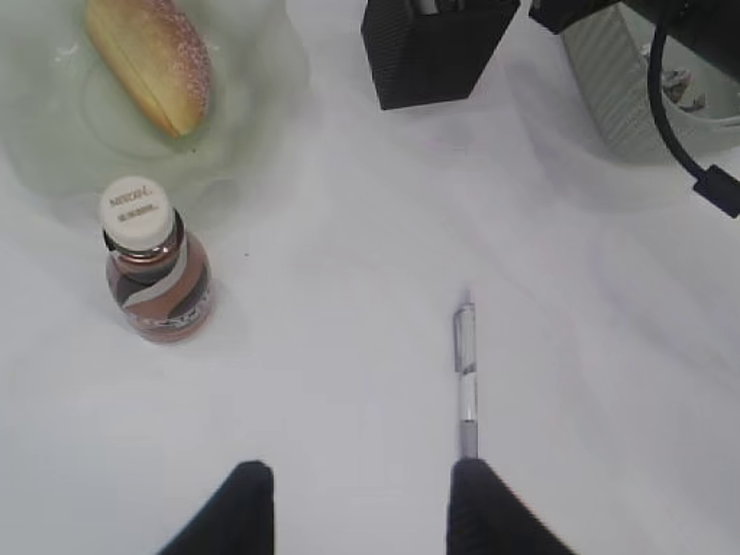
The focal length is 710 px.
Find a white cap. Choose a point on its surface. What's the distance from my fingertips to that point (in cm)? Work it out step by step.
Where the fingertips would meet: pixel (363, 512), depth ≈ 12.0 cm
White cap: pixel (135, 210), depth ≈ 32.5 cm
Ahead = object depth - fingertip depth = 32.5 - 12.0 = 20.5 cm
Right of the fingertips ≈ -10.0 cm
Down from the fingertips ≈ -8.3 cm
Total distance = √(ahead² + right² + down²) = √(20.5² + (-10.0)² + (-8.3)²) = 24.3 cm
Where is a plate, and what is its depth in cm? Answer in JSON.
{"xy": [35, 80], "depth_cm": 48.8}
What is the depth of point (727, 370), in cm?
53.2
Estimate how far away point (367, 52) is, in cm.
55.1
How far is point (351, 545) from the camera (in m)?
0.461
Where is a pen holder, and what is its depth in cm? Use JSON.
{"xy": [427, 58], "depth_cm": 48.5}
